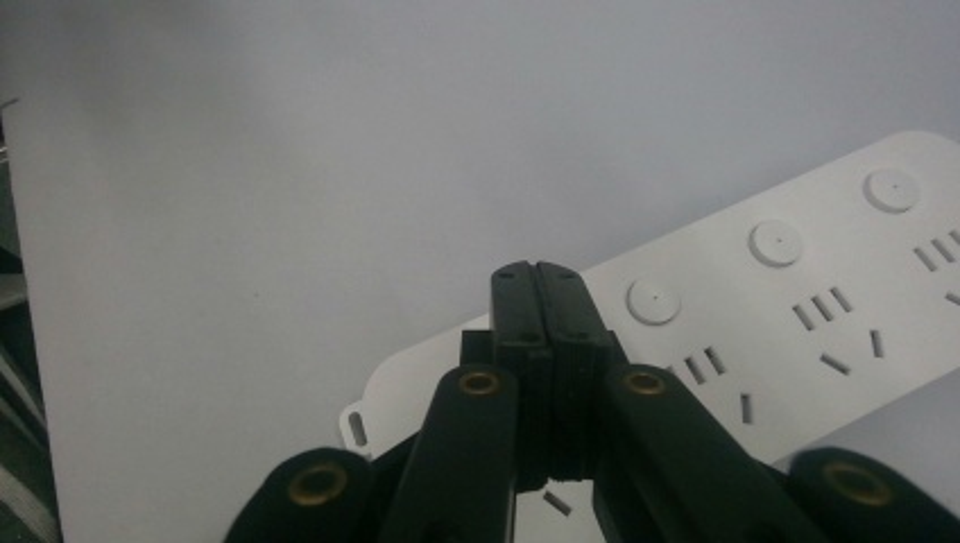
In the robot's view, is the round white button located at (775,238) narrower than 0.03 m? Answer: Yes.
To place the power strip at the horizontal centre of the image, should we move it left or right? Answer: Left.
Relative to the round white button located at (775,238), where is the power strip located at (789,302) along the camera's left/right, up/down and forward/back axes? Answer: Right: 0.001 m / down: 0.019 m / back: 0.006 m.
